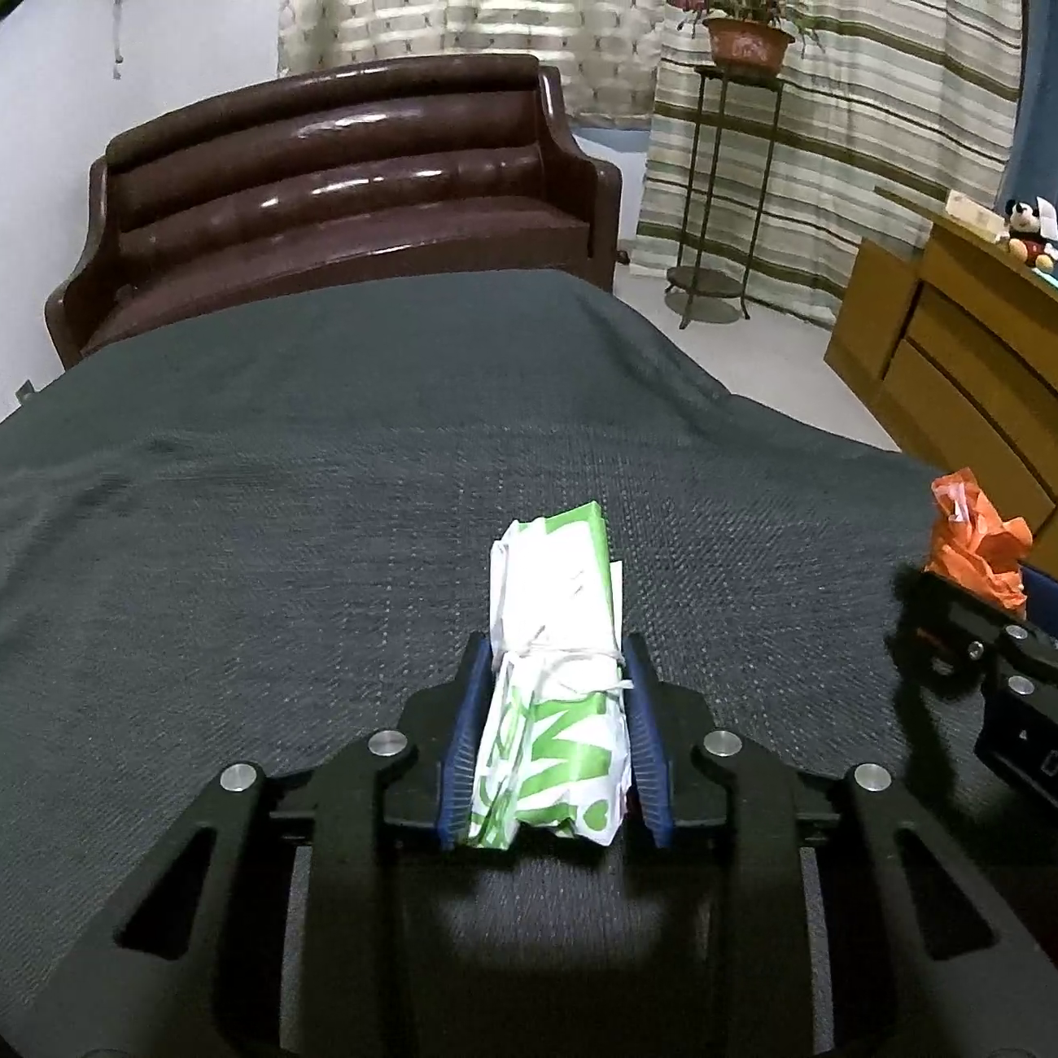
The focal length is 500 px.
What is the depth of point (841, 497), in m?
0.188
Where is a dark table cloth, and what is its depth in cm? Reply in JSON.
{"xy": [225, 541], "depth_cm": 15.6}
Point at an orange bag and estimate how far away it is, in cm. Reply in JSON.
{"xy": [975, 548], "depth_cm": 11.6}
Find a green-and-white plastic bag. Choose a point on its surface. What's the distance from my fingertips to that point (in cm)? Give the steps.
Where the fingertips would meet: pixel (559, 657), depth: about 13.1 cm
Green-and-white plastic bag: pixel (555, 744), depth: about 8.7 cm
Ahead = object depth - fingertip depth = 8.7 - 13.1 = -4.4 cm
Right of the fingertips: about -0.1 cm
Down from the fingertips: about 0.6 cm
Total distance = sqrt(ahead^2 + right^2 + down^2) = sqrt((-4.4)^2 + (-0.1)^2 + 0.6^2) = 4.4 cm
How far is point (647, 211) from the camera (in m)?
1.733
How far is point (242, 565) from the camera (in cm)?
15.1
